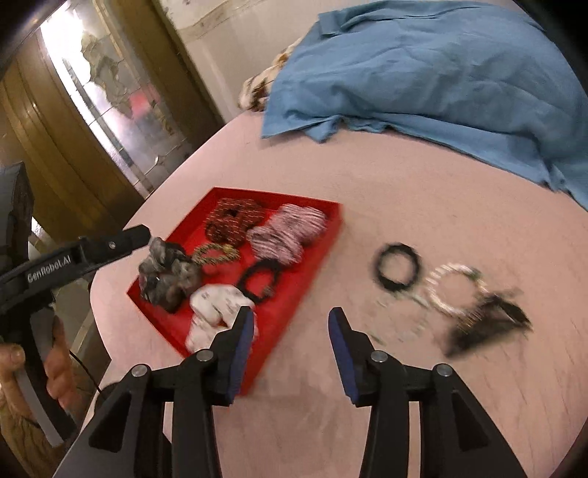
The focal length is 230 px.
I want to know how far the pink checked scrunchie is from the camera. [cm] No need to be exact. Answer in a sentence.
The pink checked scrunchie appears at a camera distance of 26 cm.

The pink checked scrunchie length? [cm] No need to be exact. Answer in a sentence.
The longest measurement of the pink checked scrunchie is around 9 cm.

